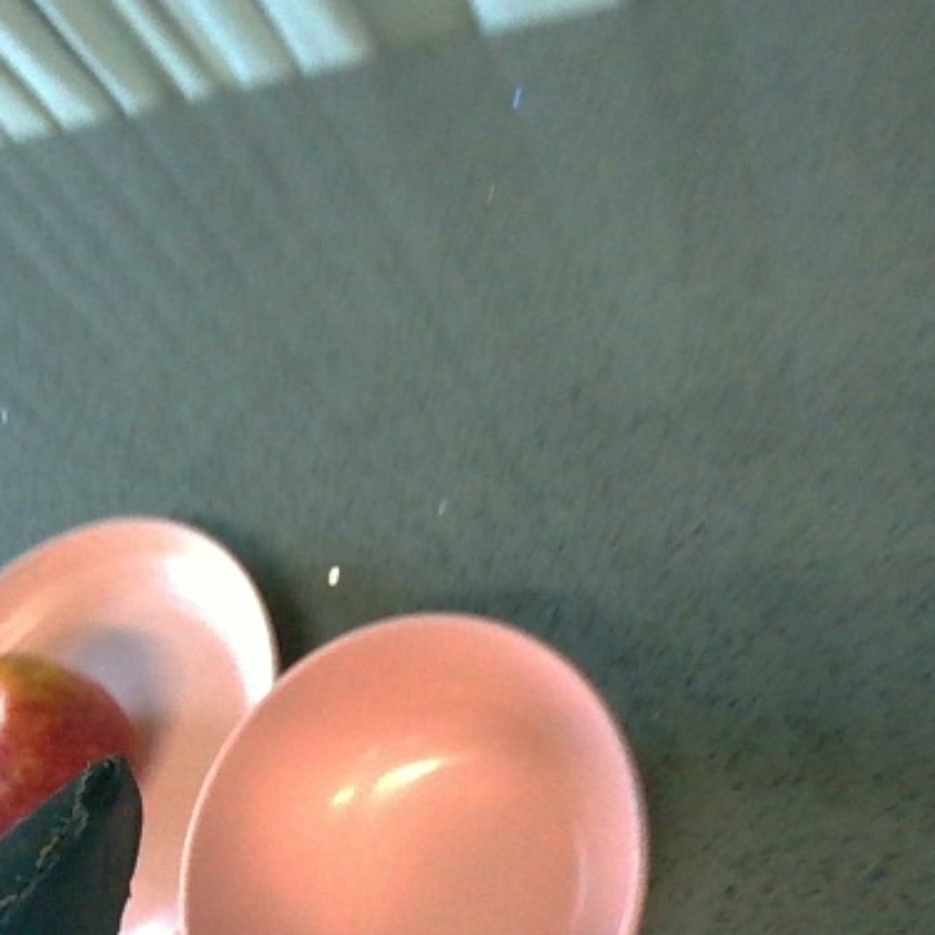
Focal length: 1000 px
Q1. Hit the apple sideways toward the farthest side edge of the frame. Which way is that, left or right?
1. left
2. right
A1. 2

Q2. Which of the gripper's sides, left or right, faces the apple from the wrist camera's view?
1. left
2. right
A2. 1

